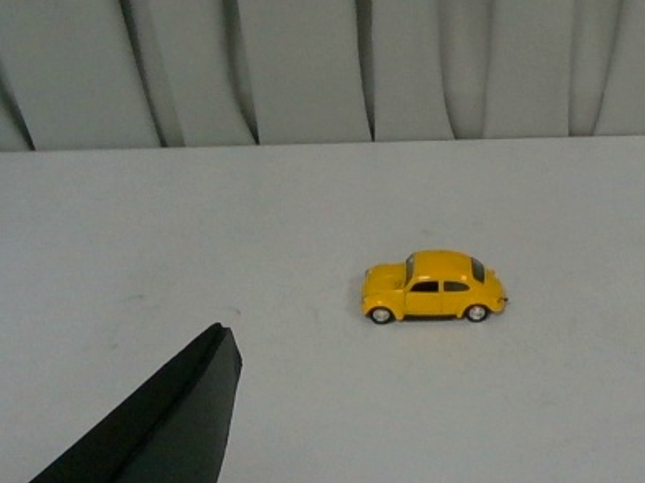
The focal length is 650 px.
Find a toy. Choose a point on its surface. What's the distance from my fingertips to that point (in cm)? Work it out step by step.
Where the fingertips would meet: at (469, 327), depth ~ 10.0 cm
Toy: at (441, 284), depth ~ 45.8 cm
Ahead = object depth - fingertip depth = 45.8 - 10.0 = 35.8 cm
Right of the fingertips ~ 0.8 cm
Down from the fingertips ~ 4.9 cm
Straight-line distance = sqrt(ahead**2 + right**2 + down**2) = sqrt(35.8**2 + 0.8**2 + 4.9**2) = 36.1 cm
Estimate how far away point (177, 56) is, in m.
0.626
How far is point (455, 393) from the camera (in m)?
0.425
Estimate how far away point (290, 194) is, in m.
0.657
